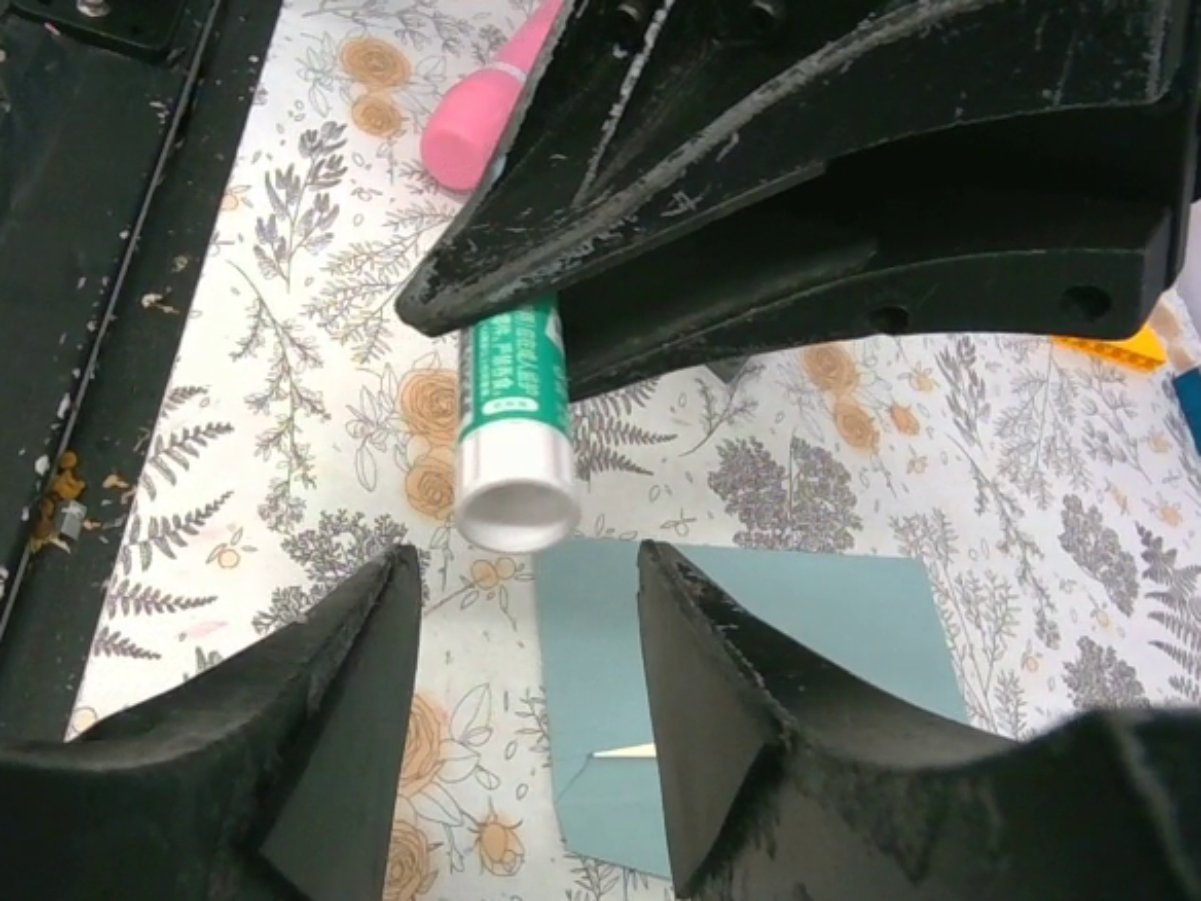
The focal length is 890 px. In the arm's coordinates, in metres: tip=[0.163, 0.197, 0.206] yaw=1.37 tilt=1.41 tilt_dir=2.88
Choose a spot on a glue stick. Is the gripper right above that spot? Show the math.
Glue stick: pixel (519, 511)
Going straight down, the gripper lands at: (526, 563)
Gap right in the image ≈ -0.006 m
Gap up in the image ≈ 0.003 m
Image right, in the arm's axes = (cos(yaw), sin(yaw)) = (cos(1.37), sin(1.37)) = (0.199, 0.980)
Image up, in the arm's axes = (-sin(yaw), cos(yaw)) = (-0.980, 0.199)
Move = gap right × image right + gap up × image up = -0.006 × (0.199, 0.980) + 0.003 × (-0.980, 0.199) = (-0.004, -0.005) m
New position = tip + move = (0.163, 0.197) + (-0.004, -0.005) = (0.159, 0.192) m
Distance to move = √((-0.004)² + (-0.005)²) = 0.006 m
Lined up (within 0.02 m)? 0.006 < 0.02, so yes
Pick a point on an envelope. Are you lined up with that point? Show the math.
Envelope: pixel (846, 599)
Going straight down, the gripper lands at: (526, 563)
Gap right in the image ≈ 0.242 m
Gap up in the image ≈ 0.097 m, after correcting for the viewing angle (in raw pixels, the point is below the landing spot)
Image right, in the arm's axes = (cos(yaw), sin(yaw)) = (cos(1.37), sin(1.37)) = (0.199, 0.980)
Image up, in the arm's axes = (-sin(yaw), cos(yaw)) = (-0.980, 0.199)
Move = gap right × image right + gap up × image up = 0.242 × (0.199, 0.980) + 0.097 × (-0.980, 0.199) = (-0.047, 0.256) m
New position = tip + move = (0.163, 0.197) + (-0.047, 0.256) = (0.116, 0.453) m
Distance to move = √((-0.047)² + 0.256²) = 0.260 m
Lined up (within 0.02 m)? 0.260 ≥ 0.02, so no
